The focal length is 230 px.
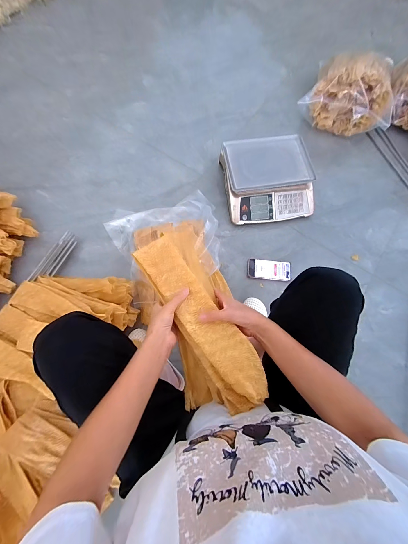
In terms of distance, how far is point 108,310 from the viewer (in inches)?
26.06

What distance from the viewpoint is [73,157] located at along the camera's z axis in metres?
1.000

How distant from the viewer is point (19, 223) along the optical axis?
2.749 ft

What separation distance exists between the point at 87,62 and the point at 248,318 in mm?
1607

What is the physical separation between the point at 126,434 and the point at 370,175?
4.214ft

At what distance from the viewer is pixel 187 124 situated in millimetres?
1063

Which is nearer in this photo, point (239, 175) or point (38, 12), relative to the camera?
point (239, 175)

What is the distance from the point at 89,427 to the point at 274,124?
1.307 m

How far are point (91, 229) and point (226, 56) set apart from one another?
1248mm

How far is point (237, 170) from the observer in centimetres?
88.4

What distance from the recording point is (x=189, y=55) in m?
1.297

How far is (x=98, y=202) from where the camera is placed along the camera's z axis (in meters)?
0.942

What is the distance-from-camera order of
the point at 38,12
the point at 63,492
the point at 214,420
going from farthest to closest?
1. the point at 38,12
2. the point at 214,420
3. the point at 63,492

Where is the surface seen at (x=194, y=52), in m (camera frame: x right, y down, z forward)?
(-0.055, -1.236, 1.310)

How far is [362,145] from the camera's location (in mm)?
1079

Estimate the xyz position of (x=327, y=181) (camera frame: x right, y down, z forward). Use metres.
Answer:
(0.545, -0.401, 1.030)

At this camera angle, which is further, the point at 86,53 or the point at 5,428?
the point at 86,53

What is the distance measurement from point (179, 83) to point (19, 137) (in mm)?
796

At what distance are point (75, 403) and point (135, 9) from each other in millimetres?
2222

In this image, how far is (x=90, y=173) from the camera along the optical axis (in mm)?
974

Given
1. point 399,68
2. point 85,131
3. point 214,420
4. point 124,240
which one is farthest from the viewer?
point 399,68

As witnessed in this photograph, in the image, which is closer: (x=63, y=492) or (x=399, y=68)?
(x=63, y=492)

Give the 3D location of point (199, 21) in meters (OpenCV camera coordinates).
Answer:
(-0.030, -1.663, 1.549)
